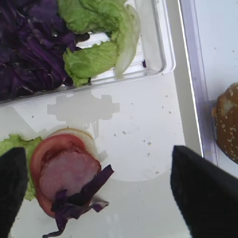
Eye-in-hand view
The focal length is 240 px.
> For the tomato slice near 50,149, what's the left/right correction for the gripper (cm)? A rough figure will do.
5 left
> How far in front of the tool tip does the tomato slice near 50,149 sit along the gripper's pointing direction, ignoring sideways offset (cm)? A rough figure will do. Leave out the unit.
12
